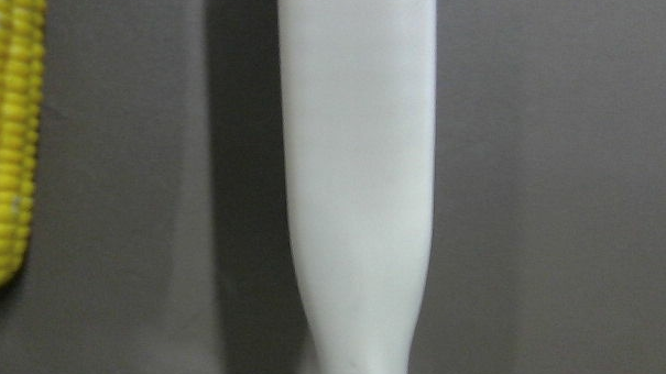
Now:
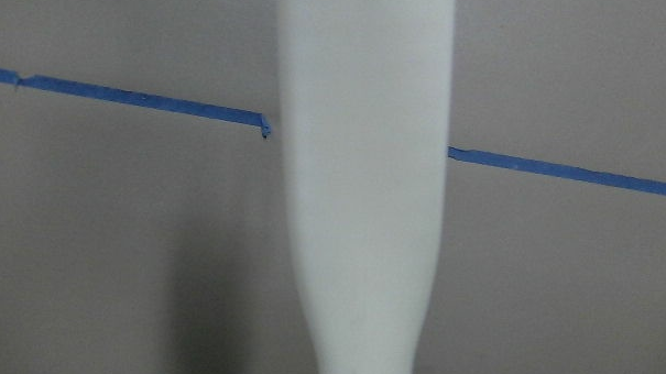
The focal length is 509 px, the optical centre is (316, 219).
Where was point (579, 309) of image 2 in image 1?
out of view
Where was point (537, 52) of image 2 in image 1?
out of view
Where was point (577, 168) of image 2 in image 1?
out of view
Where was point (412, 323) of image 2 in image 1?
moved
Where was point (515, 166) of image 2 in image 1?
out of view
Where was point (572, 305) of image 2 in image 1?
out of view
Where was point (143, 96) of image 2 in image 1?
out of view
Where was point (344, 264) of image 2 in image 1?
moved
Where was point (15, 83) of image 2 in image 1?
out of view
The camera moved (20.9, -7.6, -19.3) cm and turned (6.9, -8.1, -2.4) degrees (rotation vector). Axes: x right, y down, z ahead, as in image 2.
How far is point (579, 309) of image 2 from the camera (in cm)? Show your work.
In image 1: out of view, so can't triangulate
Depth by eye: about 40.8 cm
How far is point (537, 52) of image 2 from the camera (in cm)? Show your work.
In image 1: out of view, so can't triangulate
Depth by eye: about 39.4 cm
